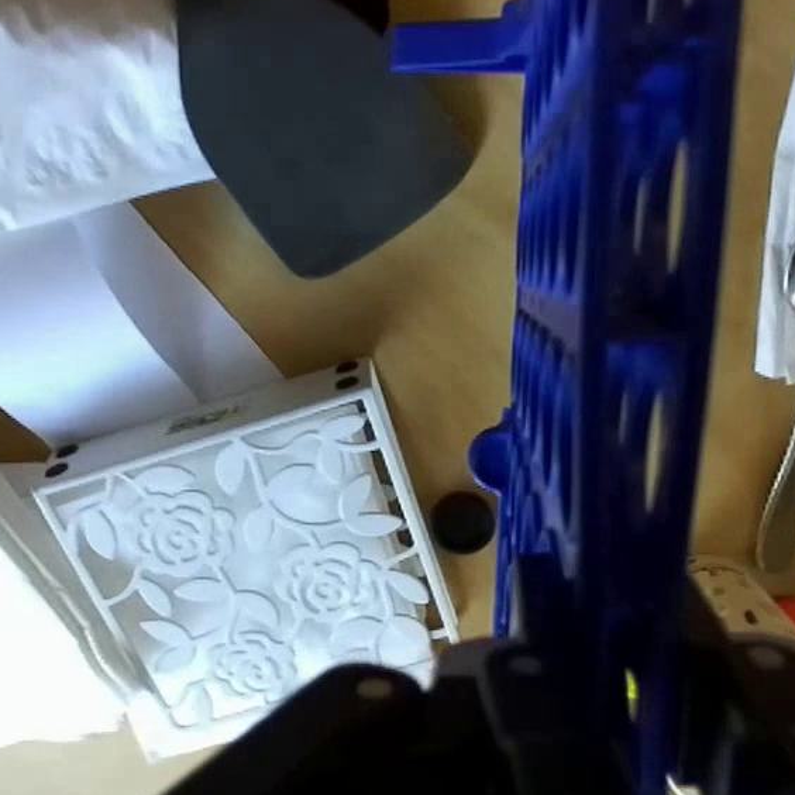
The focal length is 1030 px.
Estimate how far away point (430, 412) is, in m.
0.491
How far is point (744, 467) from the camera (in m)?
0.504
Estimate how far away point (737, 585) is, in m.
0.502
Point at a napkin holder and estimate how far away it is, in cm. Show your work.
Position in the image: (251, 556)
Opposite edges: (98, 610), (414, 506)
Size in the image = √((414 − 98)² + (610 − 506)²) = 333 px
Real size ≈ 15.7 cm
Depth = focal length × real size ÷ size in the image = 1030 × 15.7 ÷ 333 = 48.6 cm
